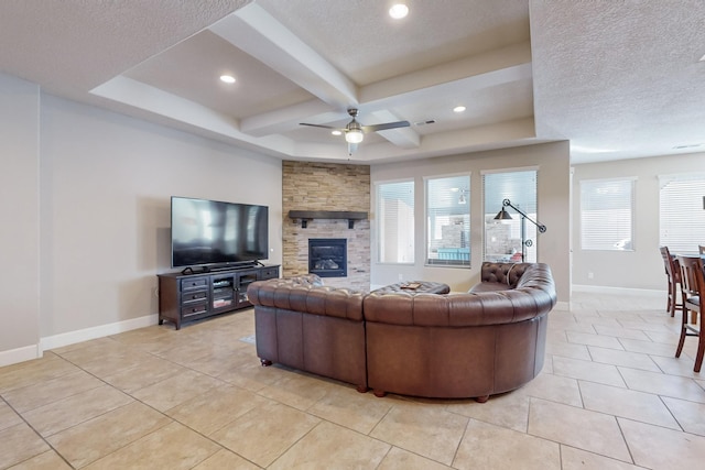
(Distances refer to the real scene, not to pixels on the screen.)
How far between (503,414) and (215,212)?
14.5 ft

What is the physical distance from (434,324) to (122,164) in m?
4.40

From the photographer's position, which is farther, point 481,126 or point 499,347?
point 481,126

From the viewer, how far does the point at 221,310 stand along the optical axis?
4828 mm

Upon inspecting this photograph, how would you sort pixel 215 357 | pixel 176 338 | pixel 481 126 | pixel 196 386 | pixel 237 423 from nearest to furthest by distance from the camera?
pixel 237 423
pixel 196 386
pixel 215 357
pixel 176 338
pixel 481 126

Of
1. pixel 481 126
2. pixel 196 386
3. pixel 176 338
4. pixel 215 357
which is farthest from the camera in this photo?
pixel 481 126

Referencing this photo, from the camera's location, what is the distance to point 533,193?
5.62 metres

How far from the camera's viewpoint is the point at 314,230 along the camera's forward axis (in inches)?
268

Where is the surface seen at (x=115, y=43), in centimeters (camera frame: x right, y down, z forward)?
(-196, -158, 263)

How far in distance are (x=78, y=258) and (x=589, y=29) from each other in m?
5.52

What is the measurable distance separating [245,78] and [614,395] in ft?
15.5

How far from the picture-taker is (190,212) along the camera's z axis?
4.55m

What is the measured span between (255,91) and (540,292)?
393 cm

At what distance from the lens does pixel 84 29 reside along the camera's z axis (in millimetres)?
2439

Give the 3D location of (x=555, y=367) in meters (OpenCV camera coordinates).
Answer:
(1.93, 1.25, 3.02)

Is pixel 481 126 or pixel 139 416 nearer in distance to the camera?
pixel 139 416

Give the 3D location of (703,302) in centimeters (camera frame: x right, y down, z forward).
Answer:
(312, 60, 283)

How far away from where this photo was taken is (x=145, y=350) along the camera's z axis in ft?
11.6

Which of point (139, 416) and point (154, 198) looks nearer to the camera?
point (139, 416)

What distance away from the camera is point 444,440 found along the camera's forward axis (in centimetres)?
196

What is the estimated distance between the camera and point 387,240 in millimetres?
7184

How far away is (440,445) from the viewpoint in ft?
6.30

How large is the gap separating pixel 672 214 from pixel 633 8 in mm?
5998
